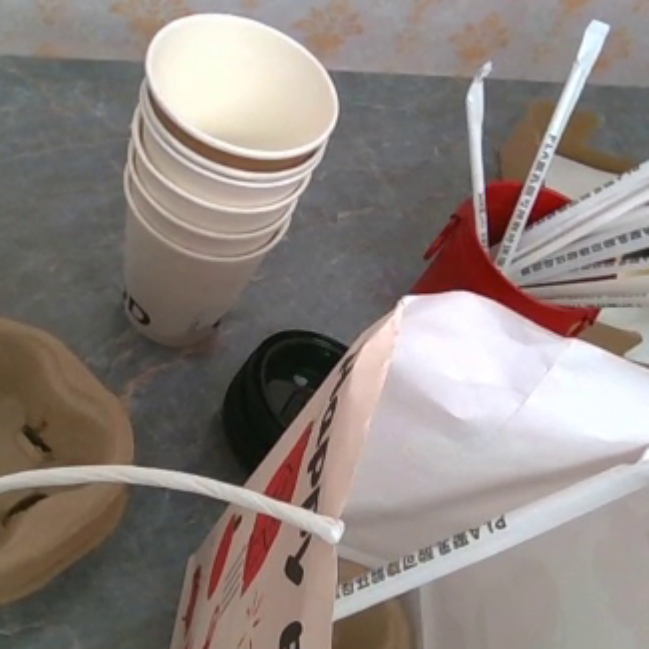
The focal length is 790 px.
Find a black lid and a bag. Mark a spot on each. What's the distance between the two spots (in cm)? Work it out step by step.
Black lid: pixel (276, 382), depth ≈ 43.8 cm
Bag: pixel (472, 434), depth ≈ 24.8 cm
Gap across the image ≈ 6.8 cm
Depth gap = 43.8 - 24.8 = 19.0 cm
Straight-line distance = √(gap across the image² + depth gap²) = √(6.8² + 19.0²) = 20.2 cm
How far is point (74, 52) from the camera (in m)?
0.58
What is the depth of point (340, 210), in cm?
58.1
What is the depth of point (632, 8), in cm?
69.4
